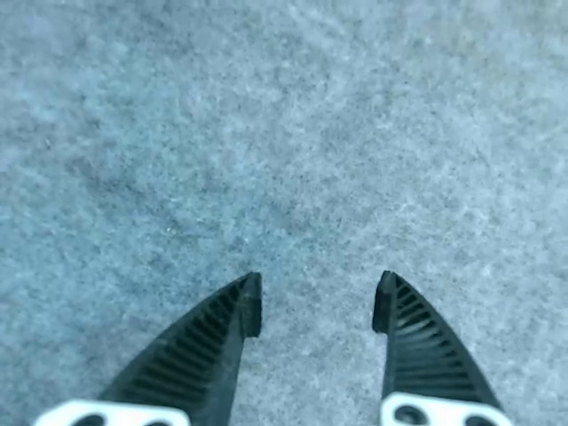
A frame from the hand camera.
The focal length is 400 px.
[request] Along the viewing direction, how far away is the surface at 445,296? Answer in a sentence.
[reply] The distance from the camera to the surface at 445,296 comes out to 144 millimeters.
[request] Does the surface at 262,390 lie beyond 280 millimeters of the camera?
[reply] no
[request] How much farther off is the surface at 243,212 than the surface at 390,331? Answer in a sentence.
[reply] The distance from the camera to the surface at 243,212 exceeds that to the surface at 390,331 by 38 millimeters.
[request] Distance of the surface at 262,390 relative to the surface at 113,160? Answer in a sentence.
[reply] The 3D distance between the surface at 113,160 and the surface at 262,390 comes to 91 millimeters.
[request] For the log: distance between the surface at 445,296 and the surface at 185,29? Answer in a sentence.
[reply] A straight line from the surface at 445,296 to the surface at 185,29 would be 132 millimeters long.
